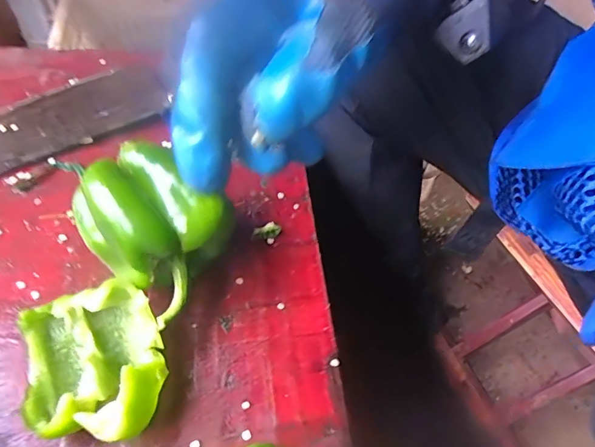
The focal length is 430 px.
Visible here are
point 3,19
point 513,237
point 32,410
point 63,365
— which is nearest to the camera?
point 32,410

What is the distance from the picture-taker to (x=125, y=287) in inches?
9.22

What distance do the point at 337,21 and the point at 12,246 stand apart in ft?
0.837

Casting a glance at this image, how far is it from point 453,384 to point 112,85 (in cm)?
56.5

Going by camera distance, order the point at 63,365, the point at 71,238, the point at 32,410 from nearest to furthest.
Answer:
the point at 32,410, the point at 63,365, the point at 71,238

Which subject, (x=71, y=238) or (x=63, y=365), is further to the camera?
(x=71, y=238)

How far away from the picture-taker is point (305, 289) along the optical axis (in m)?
0.280

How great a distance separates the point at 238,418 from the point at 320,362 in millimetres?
55

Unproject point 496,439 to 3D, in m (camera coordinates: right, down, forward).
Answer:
(0.257, 0.279, 0.557)

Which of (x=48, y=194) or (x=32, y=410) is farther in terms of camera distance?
(x=48, y=194)

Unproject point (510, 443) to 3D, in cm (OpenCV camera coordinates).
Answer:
(27.2, 28.1, 55.0)

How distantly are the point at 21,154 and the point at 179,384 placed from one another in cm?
22.0

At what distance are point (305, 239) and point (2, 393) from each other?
19.6cm

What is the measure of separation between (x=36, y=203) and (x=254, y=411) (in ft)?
0.698

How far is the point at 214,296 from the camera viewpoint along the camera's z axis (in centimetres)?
27.2

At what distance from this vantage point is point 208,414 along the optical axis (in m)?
0.230

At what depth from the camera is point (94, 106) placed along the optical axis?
1.182ft

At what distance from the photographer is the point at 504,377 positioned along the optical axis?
62.3 centimetres

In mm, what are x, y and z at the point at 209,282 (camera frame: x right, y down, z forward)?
(-57, 38, 276)

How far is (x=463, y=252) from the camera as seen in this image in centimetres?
42.8

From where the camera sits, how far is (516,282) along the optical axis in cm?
69.7

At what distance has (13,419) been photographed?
0.221m

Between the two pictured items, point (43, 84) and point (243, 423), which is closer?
point (243, 423)
